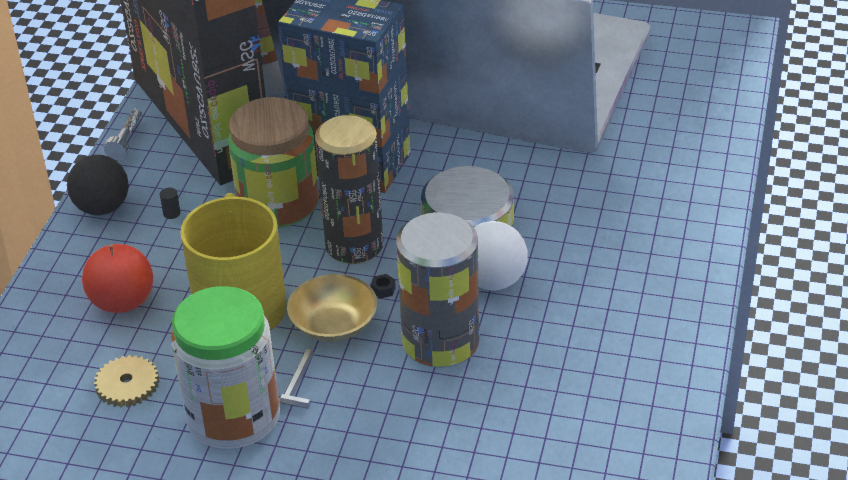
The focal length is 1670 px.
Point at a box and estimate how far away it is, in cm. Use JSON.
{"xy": [350, 70], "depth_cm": 149.3}
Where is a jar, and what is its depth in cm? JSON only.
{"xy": [275, 157], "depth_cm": 148.7}
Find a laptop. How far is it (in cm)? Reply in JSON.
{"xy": [513, 66], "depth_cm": 154.4}
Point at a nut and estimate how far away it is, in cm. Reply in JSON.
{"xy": [383, 282], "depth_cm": 147.8}
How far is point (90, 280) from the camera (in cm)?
143.3
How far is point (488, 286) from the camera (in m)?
1.446
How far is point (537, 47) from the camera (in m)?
1.511
